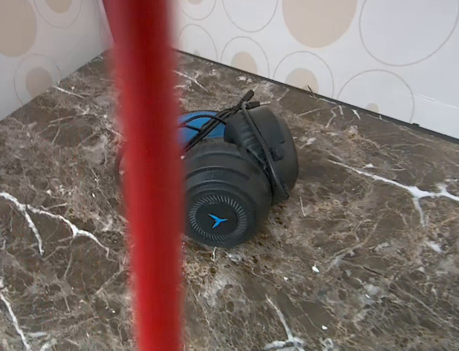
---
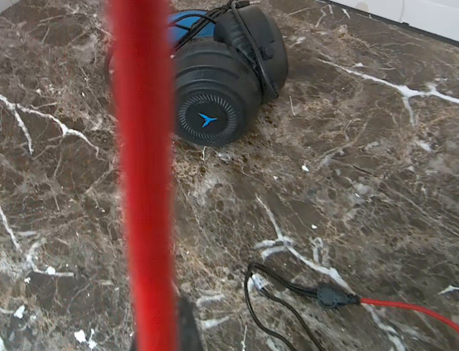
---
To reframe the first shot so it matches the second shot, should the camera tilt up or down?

down

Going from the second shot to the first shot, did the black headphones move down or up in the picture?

down

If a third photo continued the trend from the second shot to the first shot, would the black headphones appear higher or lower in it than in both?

lower

